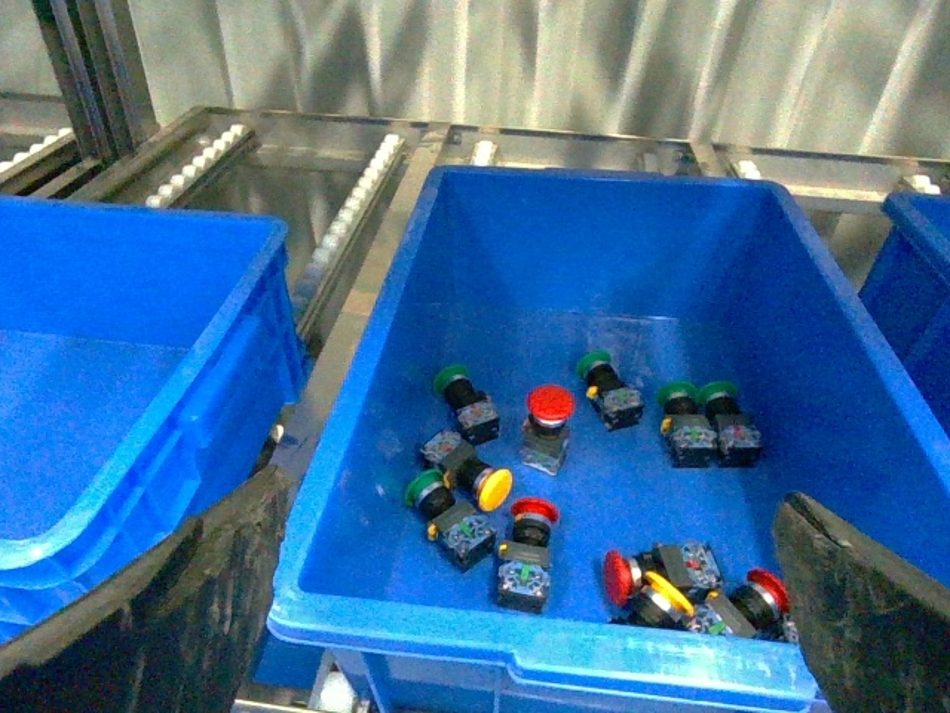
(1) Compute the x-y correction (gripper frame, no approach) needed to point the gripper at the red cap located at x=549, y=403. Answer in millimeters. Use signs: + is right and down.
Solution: 57, 221
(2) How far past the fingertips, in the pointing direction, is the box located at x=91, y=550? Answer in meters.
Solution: 0.131
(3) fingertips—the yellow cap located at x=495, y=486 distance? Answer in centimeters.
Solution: 37.7
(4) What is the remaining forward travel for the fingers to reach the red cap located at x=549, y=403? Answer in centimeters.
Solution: 35.5
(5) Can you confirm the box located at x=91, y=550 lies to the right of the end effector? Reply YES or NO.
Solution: NO.
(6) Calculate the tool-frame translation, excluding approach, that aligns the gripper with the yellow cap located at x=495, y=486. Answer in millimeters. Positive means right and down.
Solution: 7, 250
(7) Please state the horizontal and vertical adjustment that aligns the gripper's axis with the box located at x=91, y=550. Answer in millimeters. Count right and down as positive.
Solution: -201, 158
